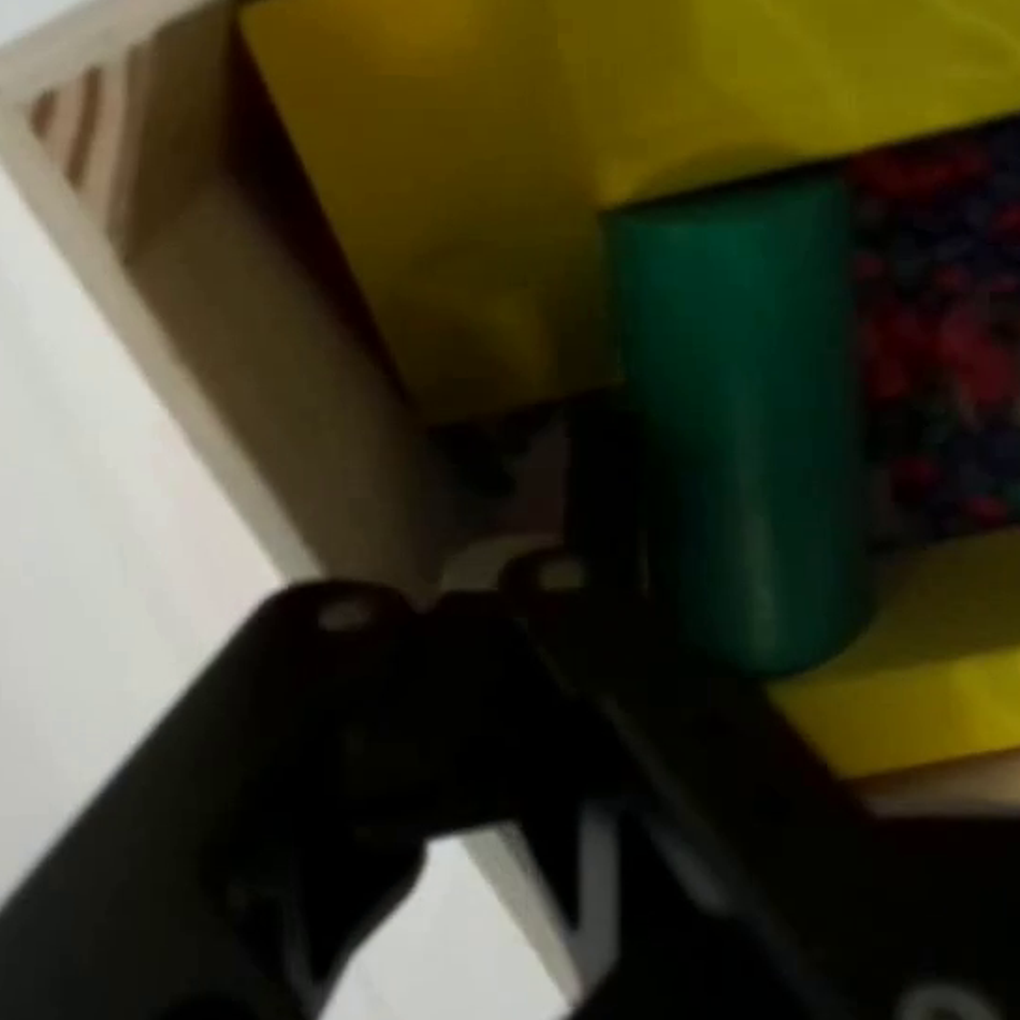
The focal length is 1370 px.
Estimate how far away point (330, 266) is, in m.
0.166
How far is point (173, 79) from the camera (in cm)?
12.7
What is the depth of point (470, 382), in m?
0.167
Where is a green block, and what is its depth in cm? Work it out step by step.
Pixel: (743, 438)
Edges: (644, 440), (858, 417)
Apparent size = √((858 - 644)² + (440 - 417)²) = 215 px
True size ≈ 2.6 cm
Distance = focal length × true size / apparent size = 1370 × 2.6 / 215 = 16.6 cm
